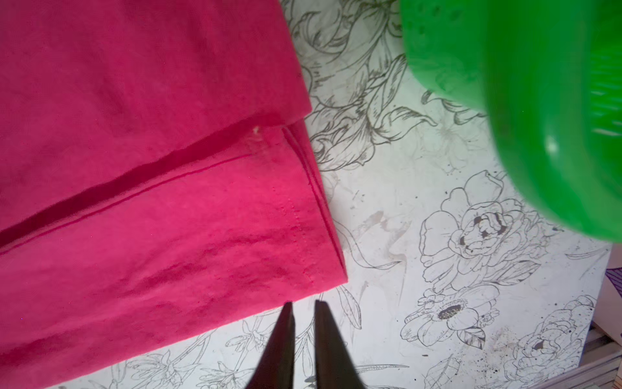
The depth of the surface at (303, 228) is 0.143 metres.
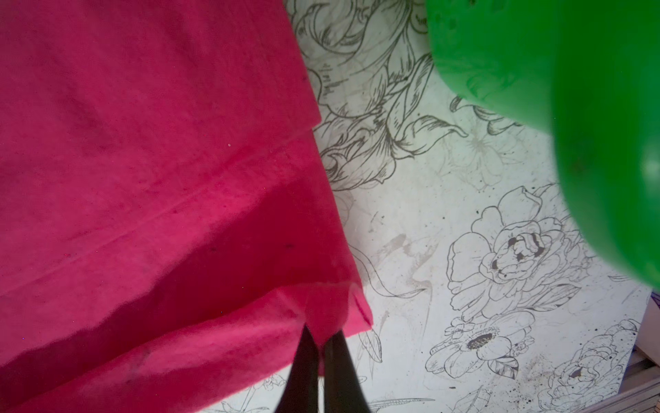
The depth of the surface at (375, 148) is 0.124 metres.
